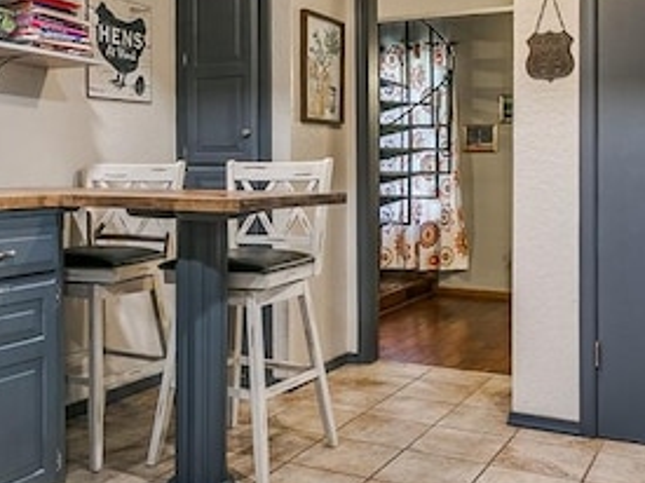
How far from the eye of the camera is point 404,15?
5784 millimetres

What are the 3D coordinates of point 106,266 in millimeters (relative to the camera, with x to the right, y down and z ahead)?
(-741, 76, 2753)

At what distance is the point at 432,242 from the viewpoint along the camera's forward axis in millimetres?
6255

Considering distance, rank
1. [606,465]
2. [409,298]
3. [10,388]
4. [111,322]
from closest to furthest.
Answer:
[10,388] < [606,465] < [111,322] < [409,298]

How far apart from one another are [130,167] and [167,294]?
93 centimetres

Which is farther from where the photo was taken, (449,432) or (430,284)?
(430,284)

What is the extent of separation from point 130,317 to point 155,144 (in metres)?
0.86

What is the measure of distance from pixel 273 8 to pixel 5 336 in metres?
2.08

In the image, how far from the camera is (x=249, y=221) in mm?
3233

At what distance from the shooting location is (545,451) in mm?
2984

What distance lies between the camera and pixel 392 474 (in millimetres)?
2750

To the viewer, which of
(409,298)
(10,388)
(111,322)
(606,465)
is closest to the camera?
(10,388)

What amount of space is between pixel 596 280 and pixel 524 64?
905 millimetres

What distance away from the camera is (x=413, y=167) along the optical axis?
6373mm

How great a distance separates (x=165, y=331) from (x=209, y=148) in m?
1.08

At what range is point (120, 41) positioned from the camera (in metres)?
3.62

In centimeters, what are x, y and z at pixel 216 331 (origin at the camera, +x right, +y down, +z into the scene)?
(-32, 27, 245)

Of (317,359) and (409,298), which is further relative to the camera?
(409,298)

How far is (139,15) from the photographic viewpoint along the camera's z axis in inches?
146

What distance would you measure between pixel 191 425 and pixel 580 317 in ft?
5.12

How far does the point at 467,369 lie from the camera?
4.17 m

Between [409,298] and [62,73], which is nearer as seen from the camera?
[62,73]

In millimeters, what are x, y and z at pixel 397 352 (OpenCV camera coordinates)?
(433, 621, 4567)
